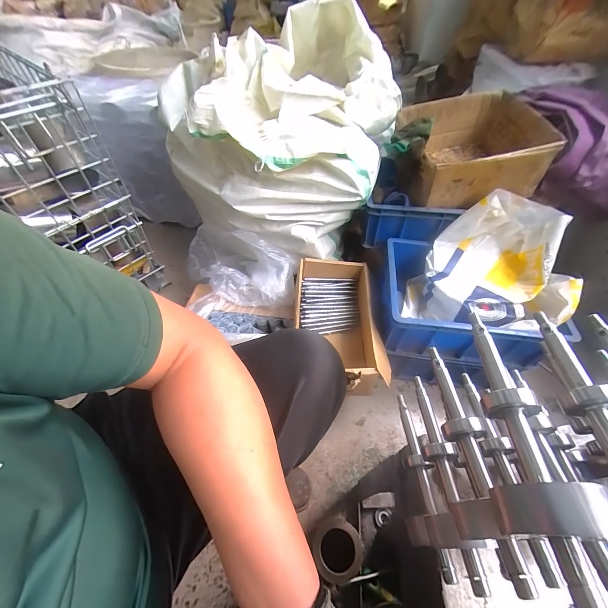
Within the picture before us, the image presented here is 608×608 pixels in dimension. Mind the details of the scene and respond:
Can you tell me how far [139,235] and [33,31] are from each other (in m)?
1.00

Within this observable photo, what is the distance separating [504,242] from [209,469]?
85.2 cm

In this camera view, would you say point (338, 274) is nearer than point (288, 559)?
No

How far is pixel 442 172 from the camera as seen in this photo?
66.6 centimetres

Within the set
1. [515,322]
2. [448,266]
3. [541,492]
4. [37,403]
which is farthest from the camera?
[448,266]

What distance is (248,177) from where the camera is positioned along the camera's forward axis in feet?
2.49

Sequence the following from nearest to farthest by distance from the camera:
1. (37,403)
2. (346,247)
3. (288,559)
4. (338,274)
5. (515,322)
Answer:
(37,403)
(288,559)
(515,322)
(338,274)
(346,247)

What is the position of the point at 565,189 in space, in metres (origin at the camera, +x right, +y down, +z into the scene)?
(0.692, -0.303, 0.776)

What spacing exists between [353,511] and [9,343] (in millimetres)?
707

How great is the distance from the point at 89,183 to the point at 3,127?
156 mm

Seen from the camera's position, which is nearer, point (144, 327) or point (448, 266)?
point (144, 327)

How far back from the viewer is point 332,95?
652 millimetres

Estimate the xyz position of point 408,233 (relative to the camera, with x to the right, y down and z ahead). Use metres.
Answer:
(0.291, -0.197, 0.812)

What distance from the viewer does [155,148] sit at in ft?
3.38

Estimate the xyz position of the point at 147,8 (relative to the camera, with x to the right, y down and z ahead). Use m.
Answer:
(-0.822, -1.553, 1.538)

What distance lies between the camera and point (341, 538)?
0.69m

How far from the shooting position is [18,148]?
551 mm

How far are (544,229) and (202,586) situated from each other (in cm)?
107.6

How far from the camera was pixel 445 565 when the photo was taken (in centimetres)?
25.1

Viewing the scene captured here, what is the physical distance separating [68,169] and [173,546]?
0.72 meters

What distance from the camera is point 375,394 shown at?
2.706 ft

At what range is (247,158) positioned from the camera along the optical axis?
0.69 meters
